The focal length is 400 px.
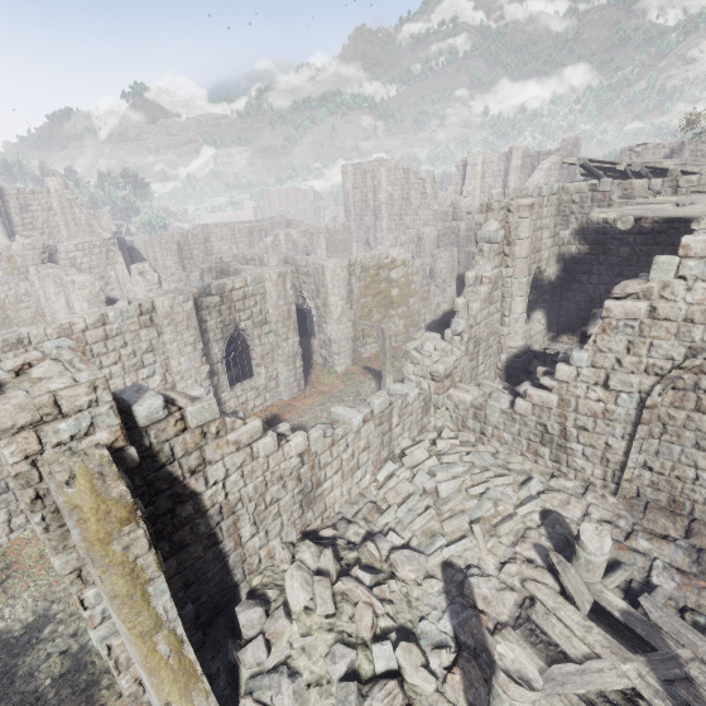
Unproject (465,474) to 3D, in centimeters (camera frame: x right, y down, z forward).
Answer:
(277, 301, 1015)

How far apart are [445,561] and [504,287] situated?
31.4 ft

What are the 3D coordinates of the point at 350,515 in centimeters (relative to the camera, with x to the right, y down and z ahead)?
(-8, 404, 1003)

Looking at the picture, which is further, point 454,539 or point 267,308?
point 267,308

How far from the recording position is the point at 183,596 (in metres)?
6.68

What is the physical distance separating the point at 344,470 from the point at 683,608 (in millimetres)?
6867

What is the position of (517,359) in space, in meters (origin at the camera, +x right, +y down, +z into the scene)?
(6.08, 0.23, 15.32)

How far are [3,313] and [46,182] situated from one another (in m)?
14.9

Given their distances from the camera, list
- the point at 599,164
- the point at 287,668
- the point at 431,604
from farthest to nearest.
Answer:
1. the point at 599,164
2. the point at 431,604
3. the point at 287,668

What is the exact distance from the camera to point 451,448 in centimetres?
1116

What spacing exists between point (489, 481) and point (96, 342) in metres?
12.9

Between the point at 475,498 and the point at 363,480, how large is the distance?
9.36 feet

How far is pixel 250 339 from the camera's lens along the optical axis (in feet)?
59.8

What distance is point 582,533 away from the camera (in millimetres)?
7772

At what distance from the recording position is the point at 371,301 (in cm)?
2346

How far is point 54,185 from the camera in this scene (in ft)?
112

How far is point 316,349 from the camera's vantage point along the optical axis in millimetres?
24114

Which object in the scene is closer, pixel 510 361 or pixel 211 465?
pixel 211 465

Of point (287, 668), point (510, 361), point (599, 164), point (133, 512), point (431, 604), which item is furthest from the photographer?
point (599, 164)

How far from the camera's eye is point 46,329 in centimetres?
1216

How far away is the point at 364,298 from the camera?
75.4 feet

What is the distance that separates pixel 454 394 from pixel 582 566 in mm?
5561

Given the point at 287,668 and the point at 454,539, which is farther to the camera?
the point at 454,539
